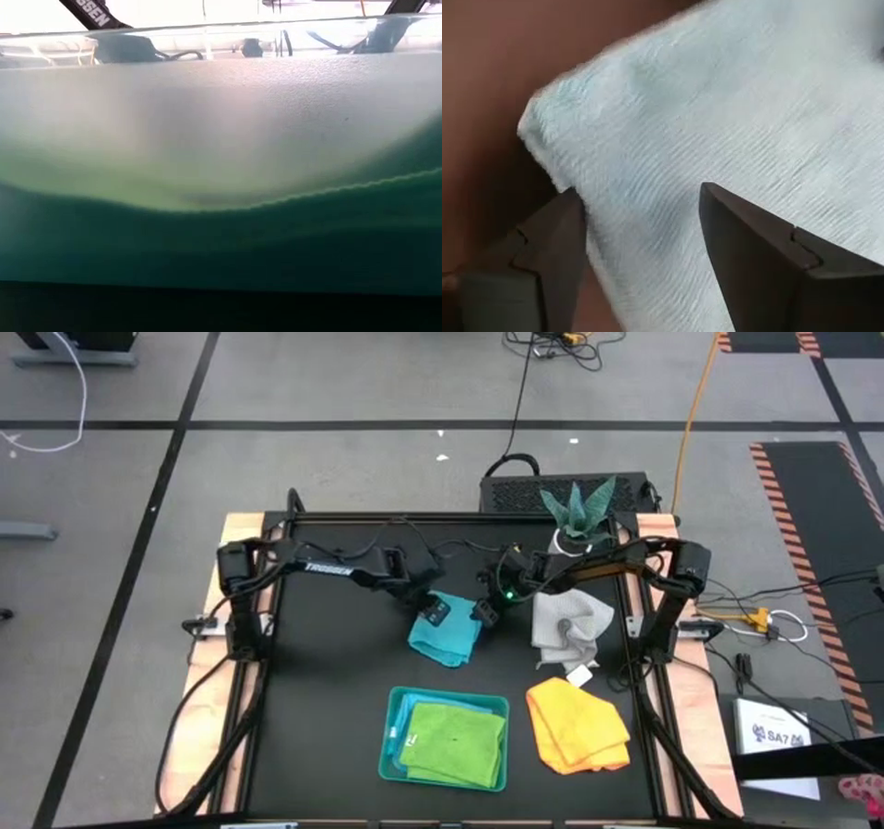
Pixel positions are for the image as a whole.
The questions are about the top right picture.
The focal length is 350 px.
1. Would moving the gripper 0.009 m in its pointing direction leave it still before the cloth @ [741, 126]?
Yes
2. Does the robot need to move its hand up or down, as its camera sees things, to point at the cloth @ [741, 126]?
It's up.
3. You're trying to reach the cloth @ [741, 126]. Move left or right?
The answer is right.
